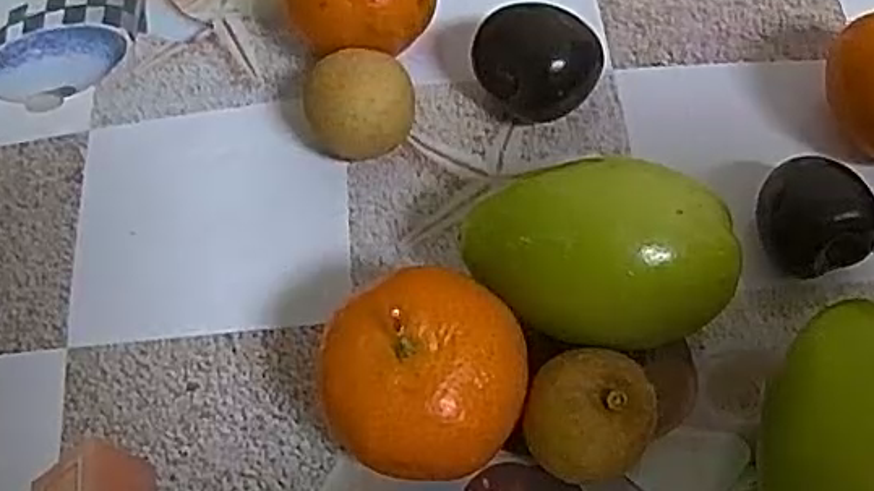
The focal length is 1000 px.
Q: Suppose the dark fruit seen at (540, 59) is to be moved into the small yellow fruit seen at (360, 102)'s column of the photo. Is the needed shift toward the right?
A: no
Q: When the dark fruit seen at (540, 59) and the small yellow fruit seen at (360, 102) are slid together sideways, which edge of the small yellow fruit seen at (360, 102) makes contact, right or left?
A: right
